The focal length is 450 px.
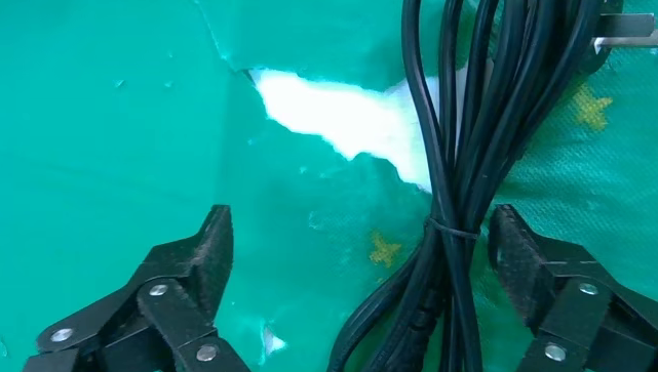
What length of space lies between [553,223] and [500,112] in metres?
0.057

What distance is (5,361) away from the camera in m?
0.285

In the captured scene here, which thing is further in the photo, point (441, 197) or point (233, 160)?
point (233, 160)

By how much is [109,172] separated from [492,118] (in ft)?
0.661

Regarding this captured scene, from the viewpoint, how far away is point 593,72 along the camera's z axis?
15.6 cm

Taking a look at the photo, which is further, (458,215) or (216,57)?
(216,57)

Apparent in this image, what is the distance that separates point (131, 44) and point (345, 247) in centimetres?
15.4

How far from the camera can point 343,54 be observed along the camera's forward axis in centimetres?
19.4

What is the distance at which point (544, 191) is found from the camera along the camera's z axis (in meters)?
0.167

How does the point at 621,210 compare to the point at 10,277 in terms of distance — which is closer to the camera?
the point at 621,210

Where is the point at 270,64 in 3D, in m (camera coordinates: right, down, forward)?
(-0.027, -0.056, 0.207)

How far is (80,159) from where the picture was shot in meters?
0.252

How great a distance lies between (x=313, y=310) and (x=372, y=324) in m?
0.037

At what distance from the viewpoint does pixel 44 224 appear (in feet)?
0.870

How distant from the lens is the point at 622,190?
158 millimetres

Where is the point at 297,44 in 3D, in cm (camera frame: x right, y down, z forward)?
(-1.4, -6.3, 20.1)

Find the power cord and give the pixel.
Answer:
[473, 145]

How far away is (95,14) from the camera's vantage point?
0.799 ft
